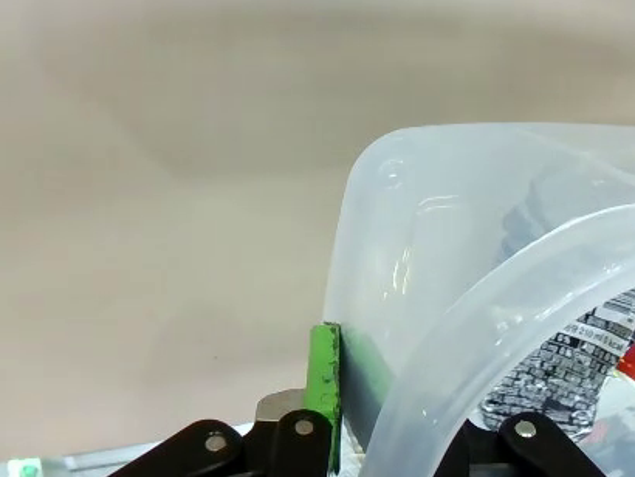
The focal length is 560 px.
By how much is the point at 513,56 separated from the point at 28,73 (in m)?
0.270

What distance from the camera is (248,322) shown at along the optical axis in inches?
13.78

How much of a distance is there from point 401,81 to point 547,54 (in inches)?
4.24

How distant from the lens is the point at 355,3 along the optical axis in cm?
26.8

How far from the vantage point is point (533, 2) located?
302 millimetres

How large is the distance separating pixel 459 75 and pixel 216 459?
10.67 inches

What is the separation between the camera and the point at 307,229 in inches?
12.96

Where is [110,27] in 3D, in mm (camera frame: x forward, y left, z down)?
(232, 95, -96)

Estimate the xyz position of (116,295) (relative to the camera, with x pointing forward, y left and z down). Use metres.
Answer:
(0.306, 0.114, 0.032)

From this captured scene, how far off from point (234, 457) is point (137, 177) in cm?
20.4

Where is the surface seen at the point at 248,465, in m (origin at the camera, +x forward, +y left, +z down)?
(0.102, 0.013, 0.044)

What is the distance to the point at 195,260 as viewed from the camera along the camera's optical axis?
1.025ft

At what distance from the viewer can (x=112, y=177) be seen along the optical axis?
0.270m

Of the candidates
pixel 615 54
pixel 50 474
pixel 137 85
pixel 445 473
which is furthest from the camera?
pixel 50 474

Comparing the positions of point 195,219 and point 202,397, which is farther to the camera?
point 202,397

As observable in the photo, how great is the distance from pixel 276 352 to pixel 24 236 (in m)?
0.180

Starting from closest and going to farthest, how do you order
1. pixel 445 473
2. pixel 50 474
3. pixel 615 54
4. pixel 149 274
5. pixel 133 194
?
1. pixel 445 473
2. pixel 133 194
3. pixel 149 274
4. pixel 615 54
5. pixel 50 474

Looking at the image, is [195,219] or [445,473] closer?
[445,473]

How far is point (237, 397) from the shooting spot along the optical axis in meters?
0.381

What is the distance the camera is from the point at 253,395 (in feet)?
1.264

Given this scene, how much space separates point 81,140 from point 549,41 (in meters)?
0.280

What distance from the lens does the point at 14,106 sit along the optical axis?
0.766 feet
